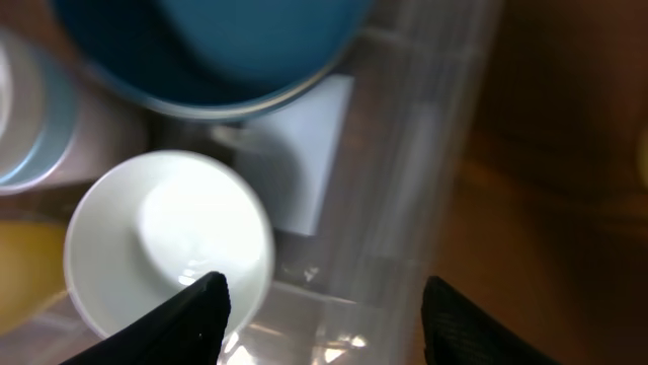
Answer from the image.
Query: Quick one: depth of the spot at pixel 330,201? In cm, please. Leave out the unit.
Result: 25
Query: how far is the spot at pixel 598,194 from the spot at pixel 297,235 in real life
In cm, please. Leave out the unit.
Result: 23
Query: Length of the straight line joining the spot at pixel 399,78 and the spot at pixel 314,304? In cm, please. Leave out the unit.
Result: 19
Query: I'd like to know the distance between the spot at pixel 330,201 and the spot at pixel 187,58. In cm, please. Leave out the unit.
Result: 14
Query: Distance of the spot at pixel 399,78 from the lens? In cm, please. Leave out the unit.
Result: 25
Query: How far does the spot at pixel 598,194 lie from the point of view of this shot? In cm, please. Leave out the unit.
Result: 25
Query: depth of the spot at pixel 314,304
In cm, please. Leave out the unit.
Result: 25
